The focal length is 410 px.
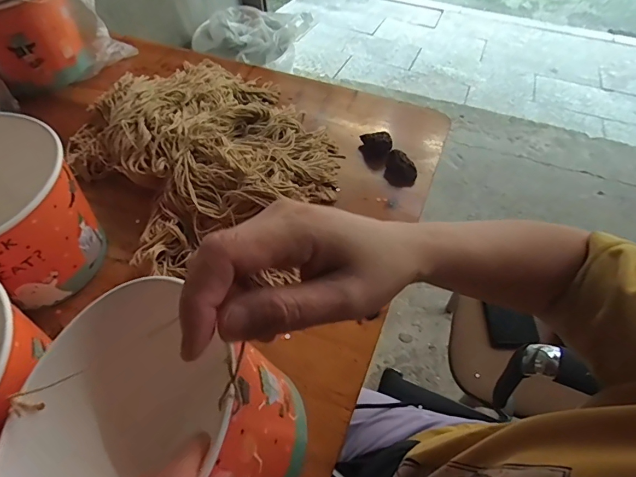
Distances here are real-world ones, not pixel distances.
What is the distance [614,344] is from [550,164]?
1.374 metres

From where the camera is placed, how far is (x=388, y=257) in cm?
20.5

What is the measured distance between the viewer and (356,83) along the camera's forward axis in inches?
64.58

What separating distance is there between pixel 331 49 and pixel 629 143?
128.0 cm

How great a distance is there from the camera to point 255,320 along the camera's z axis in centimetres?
17.1

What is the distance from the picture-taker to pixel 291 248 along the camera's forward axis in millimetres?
174

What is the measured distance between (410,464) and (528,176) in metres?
1.322

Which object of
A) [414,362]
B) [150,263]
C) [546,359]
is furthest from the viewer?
[414,362]

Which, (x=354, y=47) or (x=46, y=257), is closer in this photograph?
(x=46, y=257)

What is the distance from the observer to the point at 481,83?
6.135ft

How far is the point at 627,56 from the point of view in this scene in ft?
6.959

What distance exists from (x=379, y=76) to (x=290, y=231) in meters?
1.887

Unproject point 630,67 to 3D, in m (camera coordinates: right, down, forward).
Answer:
(1.564, -0.859, 2.049)

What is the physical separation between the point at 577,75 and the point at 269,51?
5.517 ft

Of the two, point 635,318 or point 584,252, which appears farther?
point 584,252

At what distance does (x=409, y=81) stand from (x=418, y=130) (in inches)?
56.02

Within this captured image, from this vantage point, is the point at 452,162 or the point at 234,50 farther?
the point at 452,162

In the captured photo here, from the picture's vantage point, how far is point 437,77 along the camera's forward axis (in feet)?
6.217

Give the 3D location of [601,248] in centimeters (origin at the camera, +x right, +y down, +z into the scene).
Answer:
(20.9, 0.7, 30.2)

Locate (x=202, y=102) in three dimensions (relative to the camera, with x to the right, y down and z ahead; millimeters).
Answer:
(-149, -176, 536)

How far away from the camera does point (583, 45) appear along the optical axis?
2.165 meters

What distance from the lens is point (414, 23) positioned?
2.128m

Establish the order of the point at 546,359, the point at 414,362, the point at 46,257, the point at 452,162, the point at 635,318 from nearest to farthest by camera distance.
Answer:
the point at 635,318, the point at 46,257, the point at 546,359, the point at 414,362, the point at 452,162
